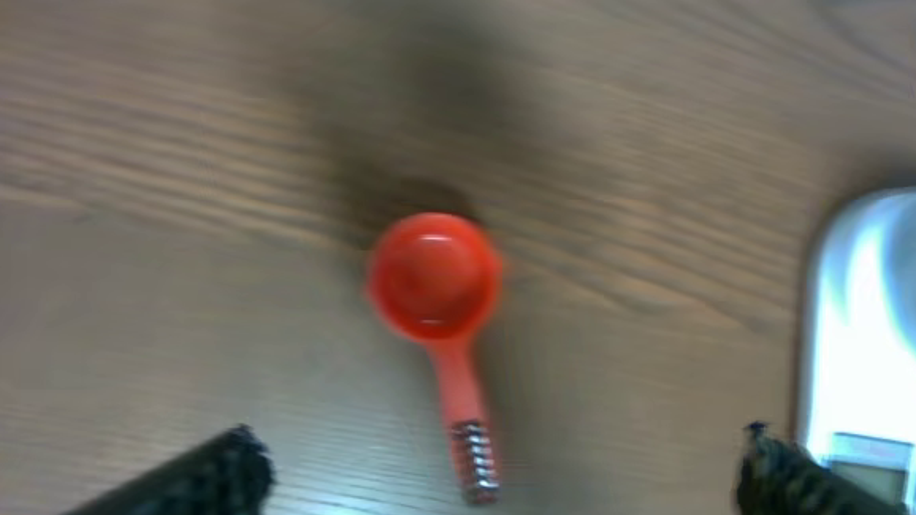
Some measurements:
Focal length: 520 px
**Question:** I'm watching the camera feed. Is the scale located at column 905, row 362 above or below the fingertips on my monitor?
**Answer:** The scale located at column 905, row 362 appears above the fingertips in the photo.

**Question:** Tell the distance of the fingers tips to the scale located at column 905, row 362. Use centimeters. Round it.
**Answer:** I estimate 31 cm.

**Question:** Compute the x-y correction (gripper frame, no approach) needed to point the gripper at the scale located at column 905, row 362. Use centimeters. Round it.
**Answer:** It's 23 cm right and 10 cm down in the gripper's frame.

